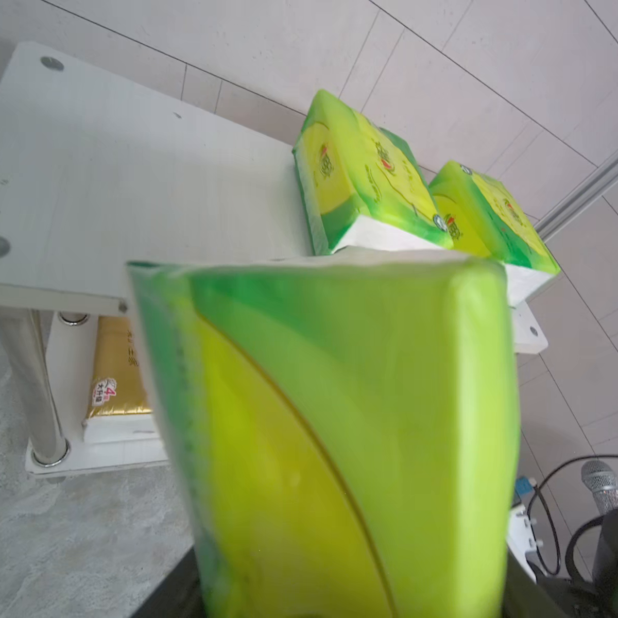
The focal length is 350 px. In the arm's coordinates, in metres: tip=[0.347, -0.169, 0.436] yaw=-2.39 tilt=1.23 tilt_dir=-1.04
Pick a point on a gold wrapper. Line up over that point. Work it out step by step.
Gold wrapper: at (116, 384)
Going straight down, the gripper lands at: (257, 561)
Gap right in the picture ≈ -0.102 m
Gap up in the picture ≈ 0.154 m
Picture right, in the arm's axes = (cos(yaw), sin(yaw)) = (cos(-2.39), sin(-2.39)) = (-0.731, -0.683)
Picture up, in the arm's axes = (-sin(yaw), cos(yaw)) = (0.683, -0.731)
Move = gap right * picture right + gap up * picture up = -0.102 * (-0.731, -0.683) + 0.154 * (0.683, -0.731) = (0.180, -0.043) m
New position = tip + move = (0.347, -0.169) + (0.180, -0.043) = (0.527, -0.212) m
Distance to move = sqrt(0.180^2 + (-0.043)^2) = 0.185 m
Already lined up (within 0.02 m)? 0.185 >= 0.02, so no
